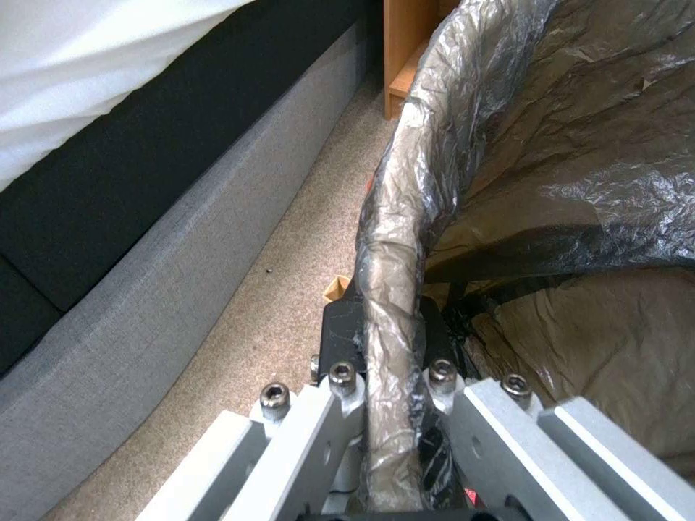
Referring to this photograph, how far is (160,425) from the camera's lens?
454mm

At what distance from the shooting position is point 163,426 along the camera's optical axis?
1.491 feet

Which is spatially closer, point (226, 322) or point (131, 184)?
point (131, 184)

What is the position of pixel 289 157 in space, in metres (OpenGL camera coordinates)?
(-0.094, 0.131, -0.586)

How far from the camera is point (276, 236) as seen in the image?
24.18 inches

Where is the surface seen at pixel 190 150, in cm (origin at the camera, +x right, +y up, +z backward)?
(-17.8, 9.6, -40.3)

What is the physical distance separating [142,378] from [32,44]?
0.928 feet

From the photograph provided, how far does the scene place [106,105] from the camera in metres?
0.313

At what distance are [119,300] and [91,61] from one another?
17.4 cm

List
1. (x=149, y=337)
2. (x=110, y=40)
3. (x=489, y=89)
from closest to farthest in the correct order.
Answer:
(x=489, y=89) → (x=110, y=40) → (x=149, y=337)

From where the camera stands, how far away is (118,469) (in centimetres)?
42.3

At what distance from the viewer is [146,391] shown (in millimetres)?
439

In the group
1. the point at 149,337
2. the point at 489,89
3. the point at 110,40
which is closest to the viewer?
the point at 489,89

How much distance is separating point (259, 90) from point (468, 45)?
38.7cm

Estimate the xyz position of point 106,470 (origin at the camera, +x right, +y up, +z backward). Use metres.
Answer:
(-0.290, -0.189, -0.421)

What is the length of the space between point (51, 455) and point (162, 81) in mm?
310

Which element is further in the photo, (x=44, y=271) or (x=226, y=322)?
(x=226, y=322)

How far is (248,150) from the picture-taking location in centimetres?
48.0

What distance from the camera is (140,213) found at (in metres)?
0.375

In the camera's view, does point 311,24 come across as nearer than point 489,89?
No

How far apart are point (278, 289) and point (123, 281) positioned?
0.775ft

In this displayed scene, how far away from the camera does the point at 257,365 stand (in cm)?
50.8

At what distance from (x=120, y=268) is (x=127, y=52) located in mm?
164
